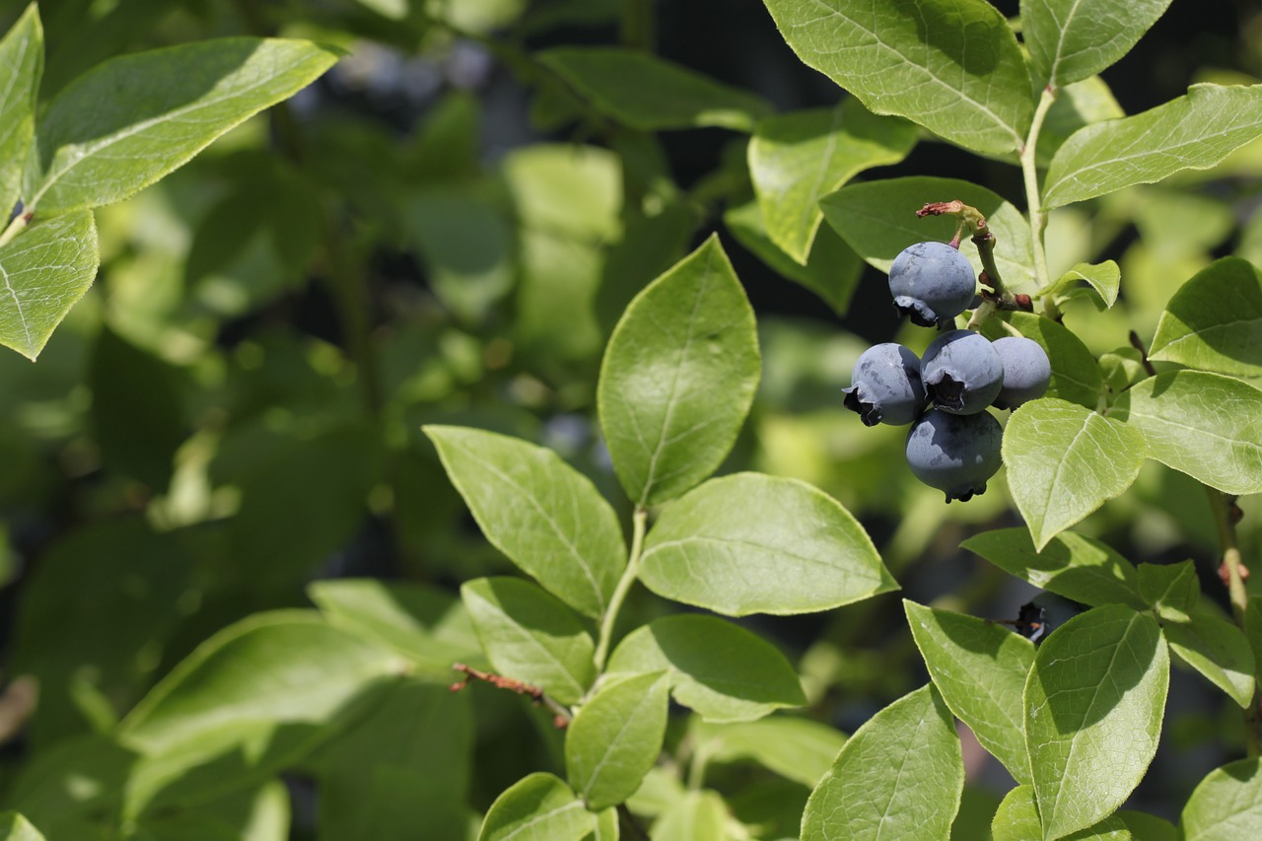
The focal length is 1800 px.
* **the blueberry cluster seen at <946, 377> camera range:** 23.7 cm
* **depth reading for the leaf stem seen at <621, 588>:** 28.3 cm
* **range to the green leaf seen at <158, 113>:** 27.7 cm
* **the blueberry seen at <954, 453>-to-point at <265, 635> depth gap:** 10.4 cm
